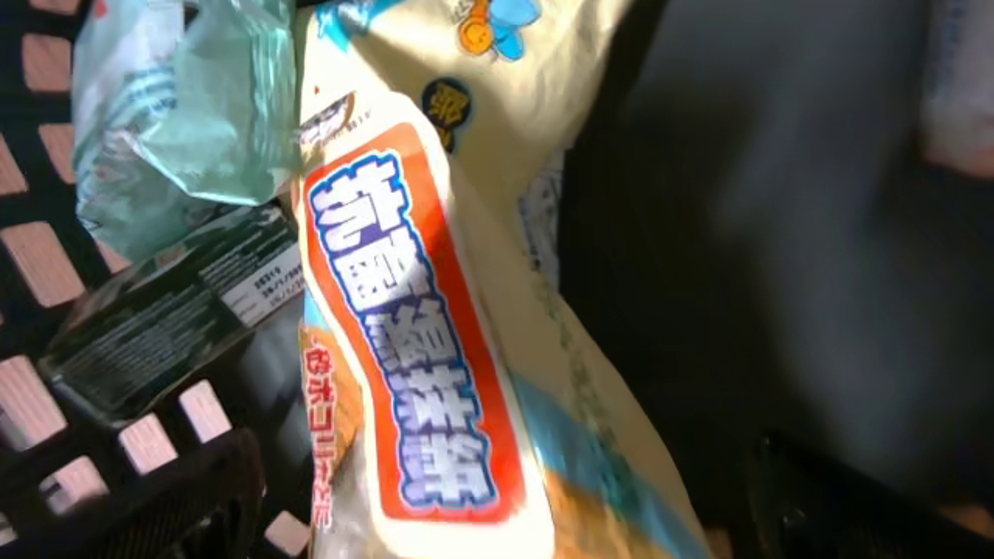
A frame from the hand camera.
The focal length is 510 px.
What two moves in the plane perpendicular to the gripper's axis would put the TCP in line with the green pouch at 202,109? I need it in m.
0.060 m to the left / 0.059 m up.
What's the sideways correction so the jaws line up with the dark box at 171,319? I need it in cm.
8.0 cm to the left.
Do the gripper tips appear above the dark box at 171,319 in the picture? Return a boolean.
False.
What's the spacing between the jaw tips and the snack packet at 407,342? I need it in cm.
Roughly 3.2 cm.
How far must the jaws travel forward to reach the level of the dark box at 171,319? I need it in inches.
Roughly 1.4 in.
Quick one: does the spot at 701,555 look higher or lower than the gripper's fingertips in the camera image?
Lower.
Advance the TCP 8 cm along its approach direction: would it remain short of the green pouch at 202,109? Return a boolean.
False
